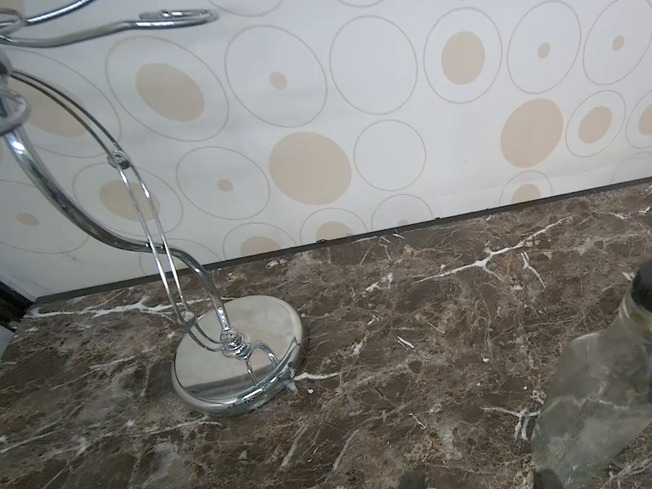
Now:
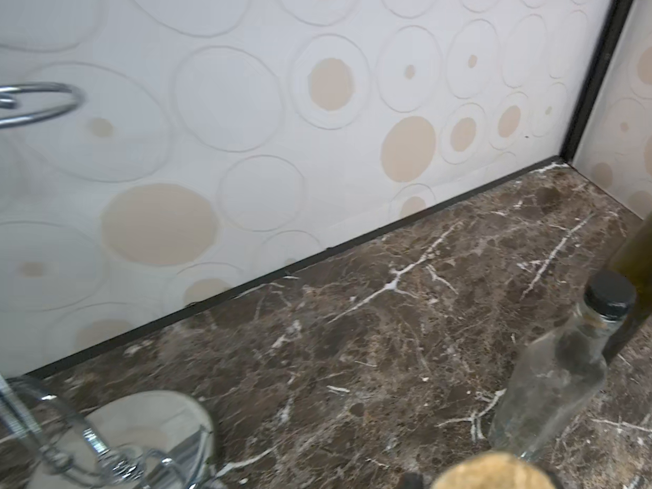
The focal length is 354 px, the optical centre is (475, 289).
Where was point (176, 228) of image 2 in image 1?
[319, 173]
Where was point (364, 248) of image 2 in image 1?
[468, 223]
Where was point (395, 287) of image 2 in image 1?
[484, 265]
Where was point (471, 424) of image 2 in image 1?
[517, 420]
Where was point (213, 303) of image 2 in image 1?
[335, 243]
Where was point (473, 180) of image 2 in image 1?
[598, 177]
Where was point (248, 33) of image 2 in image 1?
[395, 5]
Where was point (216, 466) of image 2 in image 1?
[295, 371]
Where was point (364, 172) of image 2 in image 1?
[482, 150]
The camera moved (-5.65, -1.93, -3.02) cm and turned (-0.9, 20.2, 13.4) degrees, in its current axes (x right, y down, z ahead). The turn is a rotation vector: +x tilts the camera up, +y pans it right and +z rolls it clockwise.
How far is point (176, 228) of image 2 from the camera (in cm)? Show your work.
Match in image 1: (319, 173)
Lens distortion: small, but non-square pixels can throw off triangulation
Estimated depth ≈ 41.7 cm
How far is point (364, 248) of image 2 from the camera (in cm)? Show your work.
Match in image 1: (468, 223)
Lens distortion: small
Corrected for the turn = (468, 223) rotated by (0.9, -20.2, -13.4) degrees = (320, 231)
Parallax in x = 320 − 364 = -44 px
Pixels from centre = 320 − 475 = -155 px
Depth = (focal length × move right − pixels from centre × move ahead) ÷ parallax = (354 × (-5.65) − (-155) × (-3.02)) ÷ (-44) = (-2000.1 − 468.1) ÷ (-44) = -2468.2 ÷ (-44) = 56.1 cm
